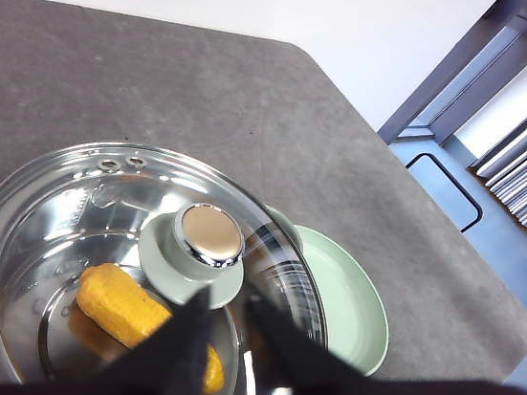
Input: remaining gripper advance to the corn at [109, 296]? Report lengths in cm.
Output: 16.0 centimeters
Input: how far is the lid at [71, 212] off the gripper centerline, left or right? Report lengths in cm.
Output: left: 11.7 centimeters
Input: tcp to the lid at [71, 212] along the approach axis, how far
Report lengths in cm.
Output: 18.8 centimeters
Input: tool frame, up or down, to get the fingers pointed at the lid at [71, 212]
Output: down
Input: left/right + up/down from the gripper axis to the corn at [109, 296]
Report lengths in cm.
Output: left: 8.6 centimeters, then down: 9.7 centimeters
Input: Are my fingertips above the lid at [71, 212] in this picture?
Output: no
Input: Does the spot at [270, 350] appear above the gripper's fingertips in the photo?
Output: no
